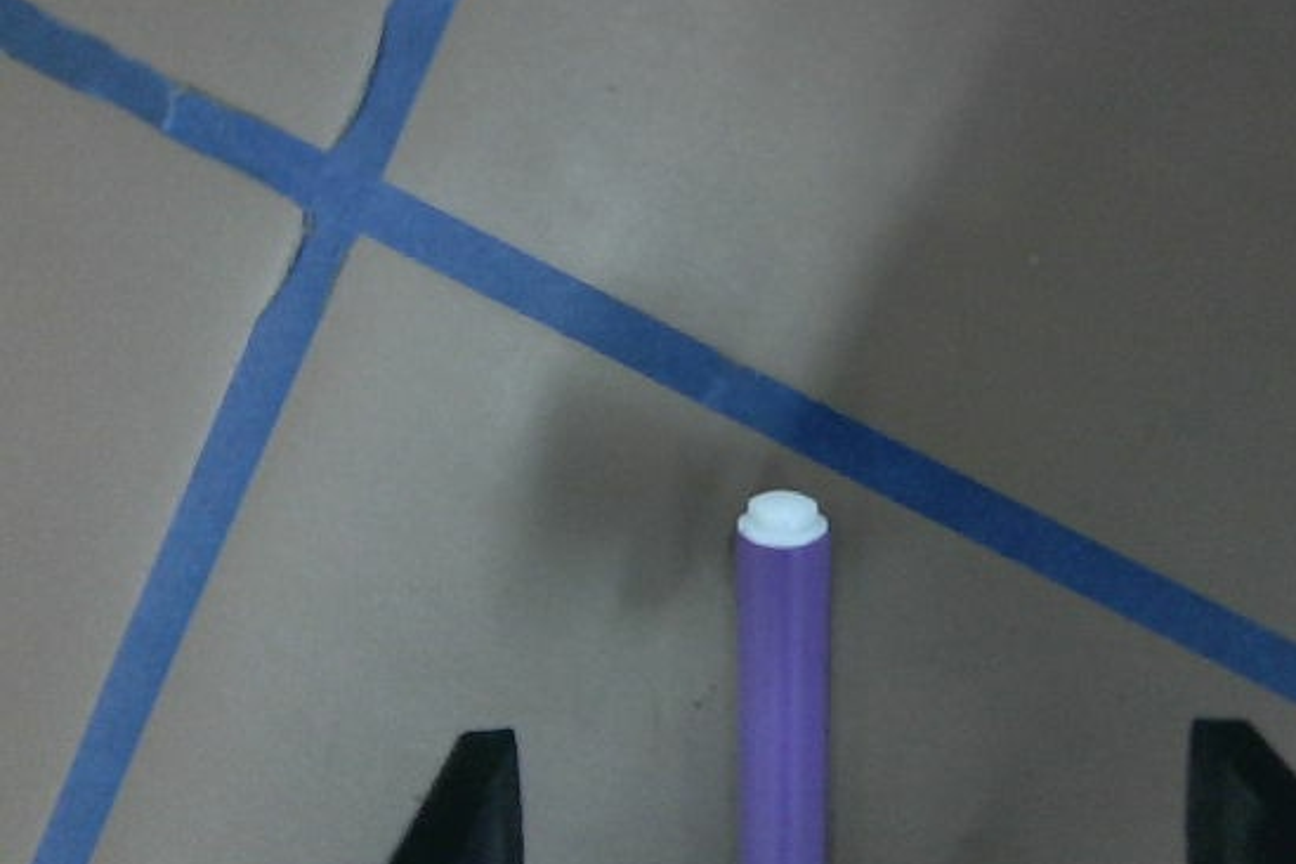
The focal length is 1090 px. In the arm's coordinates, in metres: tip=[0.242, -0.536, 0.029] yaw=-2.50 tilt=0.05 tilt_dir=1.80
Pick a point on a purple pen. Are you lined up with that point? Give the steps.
Purple pen: at (784, 529)
Going straight down, the gripper lands at: (837, 654)
Error right in the picture ≈ -0.008 m
Error up in the picture ≈ 0.024 m
Picture right, in the arm's axes = (cos(yaw), sin(yaw)) = (cos(-2.50), sin(-2.50)) = (-0.801, -0.598)
Picture up, in the arm's axes = (-sin(yaw), cos(yaw)) = (0.598, -0.801)
Move = error right × picture right + error up × picture up = -0.008 × (-0.801, -0.598) + 0.024 × (0.598, -0.801) = (0.021, -0.014) m
New position = tip + move = (0.242, -0.536) + (0.021, -0.014) = (0.263, -0.550) m
Distance to move = √(0.021² + (-0.014)²) = 0.025 m
Lined up (within 0.02 m)? 0.025 ≥ 0.02, so no
